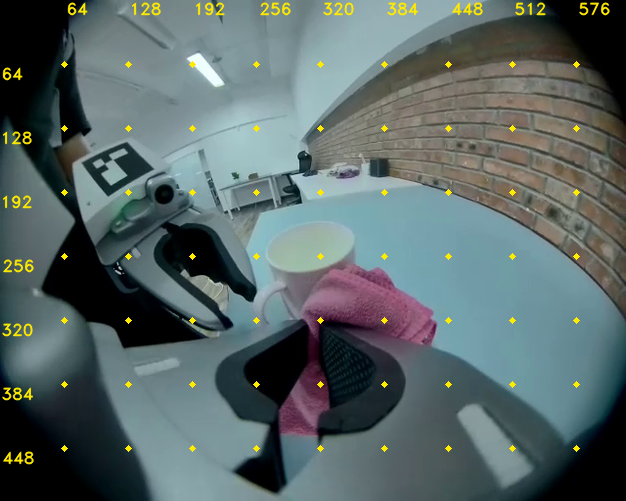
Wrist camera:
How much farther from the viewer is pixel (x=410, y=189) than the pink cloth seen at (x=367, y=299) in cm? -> Depth difference is 46.2 cm.
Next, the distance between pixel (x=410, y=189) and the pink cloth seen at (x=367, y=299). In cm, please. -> It comes to 65.6 cm.
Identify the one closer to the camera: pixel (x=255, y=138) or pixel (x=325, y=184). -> Pixel (x=325, y=184) is closer to the camera.
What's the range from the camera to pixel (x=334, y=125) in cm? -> I'd estimate 140.0 cm.
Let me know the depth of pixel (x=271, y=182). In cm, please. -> Close to 302.4 cm.
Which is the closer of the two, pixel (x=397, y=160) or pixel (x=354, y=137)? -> Pixel (x=397, y=160) is nearer.
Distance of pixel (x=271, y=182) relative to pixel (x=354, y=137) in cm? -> The distance is about 240.3 cm.
